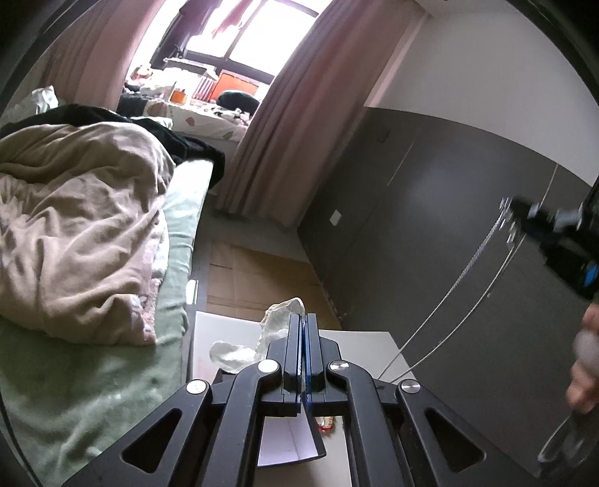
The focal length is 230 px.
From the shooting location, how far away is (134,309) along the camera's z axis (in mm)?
234

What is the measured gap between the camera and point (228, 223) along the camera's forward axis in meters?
1.500

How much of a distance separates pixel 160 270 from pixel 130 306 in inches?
4.75

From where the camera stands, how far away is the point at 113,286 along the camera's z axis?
229 mm

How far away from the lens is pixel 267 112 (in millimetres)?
1208

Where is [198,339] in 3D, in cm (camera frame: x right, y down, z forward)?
(-14.4, 11.2, 28.8)

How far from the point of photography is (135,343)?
8.84 inches

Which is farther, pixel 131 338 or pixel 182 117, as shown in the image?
pixel 182 117

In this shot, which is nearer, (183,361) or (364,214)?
(183,361)

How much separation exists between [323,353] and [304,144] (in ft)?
5.124

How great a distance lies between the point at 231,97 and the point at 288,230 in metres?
1.154

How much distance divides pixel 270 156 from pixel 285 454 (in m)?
1.515

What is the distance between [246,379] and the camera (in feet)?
0.232

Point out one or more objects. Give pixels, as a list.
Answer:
- green bed (94, 393)
- rumpled beige blanket (75, 232)

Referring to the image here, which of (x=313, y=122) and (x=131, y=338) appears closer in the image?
(x=131, y=338)

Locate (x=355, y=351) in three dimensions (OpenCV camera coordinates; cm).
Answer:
(10.5, 17.8, 41.7)

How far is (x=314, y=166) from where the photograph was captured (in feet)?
4.963

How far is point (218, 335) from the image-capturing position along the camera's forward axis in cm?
31.2
